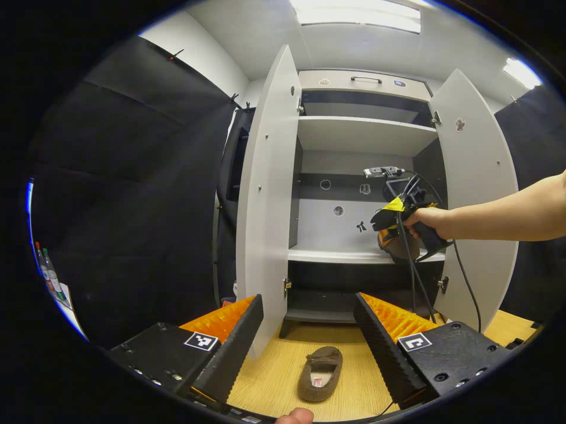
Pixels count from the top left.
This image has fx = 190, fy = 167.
the spot at pixel 463,301 z-depth: 25 cm
the spot at pixel 266,179 depth (from camera): 33 cm
depth order the spot at pixel 469,152 vs the spot at pixel 156,206 - farther: the spot at pixel 156,206
lens-to-spot at pixel 342,312 distance: 48 cm
viewer distance to the spot at pixel 326,277: 71 cm
range to the spot at pixel 358,350: 39 cm
est. distance the spot at pixel 469,152 to the spot at pixel 342,312: 64 cm
